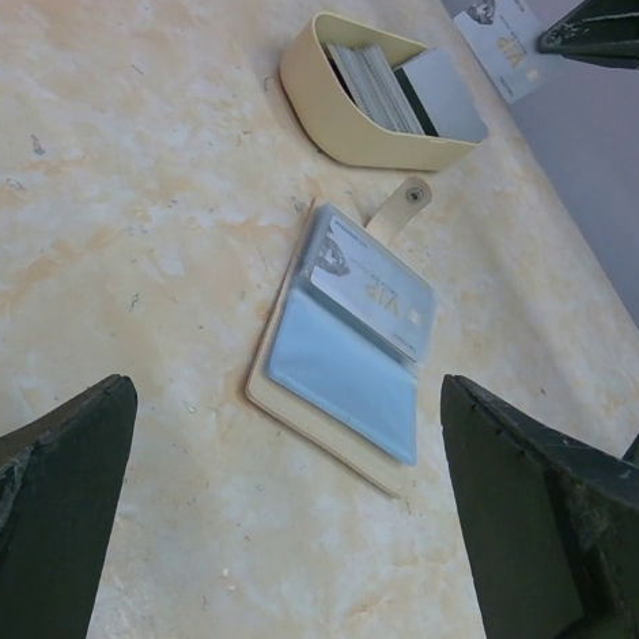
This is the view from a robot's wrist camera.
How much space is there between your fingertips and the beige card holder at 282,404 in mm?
131 mm
